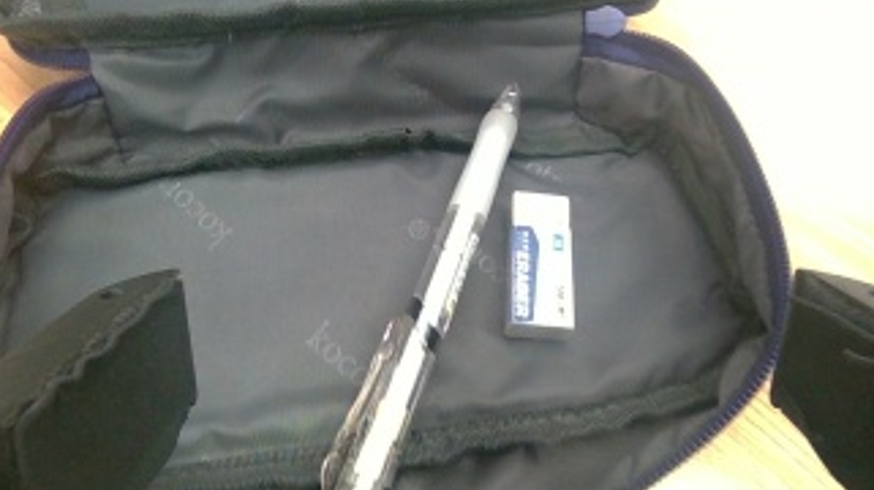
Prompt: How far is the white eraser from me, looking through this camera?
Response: About 16.6cm

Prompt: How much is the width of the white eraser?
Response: About 1.6cm

